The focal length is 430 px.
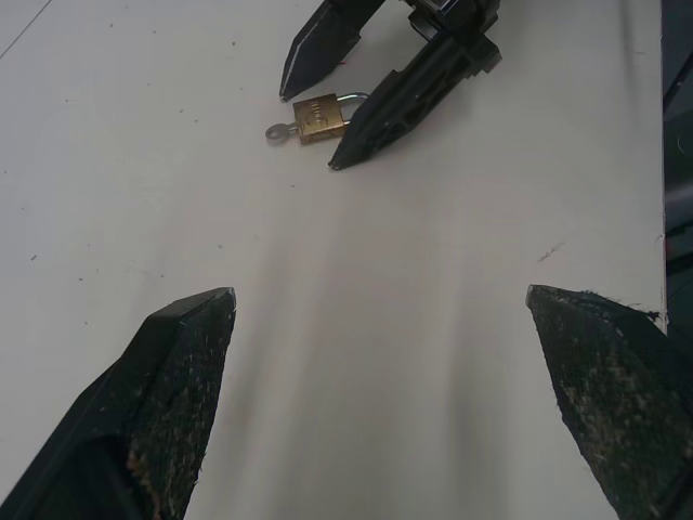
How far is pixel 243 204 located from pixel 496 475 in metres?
0.148

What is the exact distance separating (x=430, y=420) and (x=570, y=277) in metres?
0.080

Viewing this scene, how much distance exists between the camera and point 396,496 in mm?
141

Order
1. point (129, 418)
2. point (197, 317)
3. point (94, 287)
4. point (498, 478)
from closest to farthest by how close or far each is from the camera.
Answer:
1. point (129, 418)
2. point (197, 317)
3. point (498, 478)
4. point (94, 287)

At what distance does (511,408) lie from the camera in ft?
0.489

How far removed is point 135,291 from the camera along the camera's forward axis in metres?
0.181

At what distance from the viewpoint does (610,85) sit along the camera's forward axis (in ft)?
0.680

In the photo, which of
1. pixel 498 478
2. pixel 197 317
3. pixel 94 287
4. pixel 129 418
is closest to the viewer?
pixel 129 418

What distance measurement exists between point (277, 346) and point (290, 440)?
0.116 ft

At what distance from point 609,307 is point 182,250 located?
16.4cm

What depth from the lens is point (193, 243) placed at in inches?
7.45

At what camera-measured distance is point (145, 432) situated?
0.200 feet

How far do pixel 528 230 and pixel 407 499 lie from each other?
4.54 inches

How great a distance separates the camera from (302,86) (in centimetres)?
21.9

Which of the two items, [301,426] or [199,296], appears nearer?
[199,296]

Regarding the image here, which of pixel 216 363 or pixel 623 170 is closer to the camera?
pixel 216 363

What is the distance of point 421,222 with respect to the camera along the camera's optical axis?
0.185 metres

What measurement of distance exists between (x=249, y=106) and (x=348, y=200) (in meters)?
0.079

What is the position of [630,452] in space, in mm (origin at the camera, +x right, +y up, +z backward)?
(45, -30, -67)

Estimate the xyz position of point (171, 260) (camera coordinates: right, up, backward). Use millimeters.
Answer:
(-76, 1, -187)

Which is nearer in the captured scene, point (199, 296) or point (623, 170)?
point (199, 296)

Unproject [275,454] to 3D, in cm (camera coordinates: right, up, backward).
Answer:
(-2.5, -6.7, -14.9)

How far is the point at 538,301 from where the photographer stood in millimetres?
100
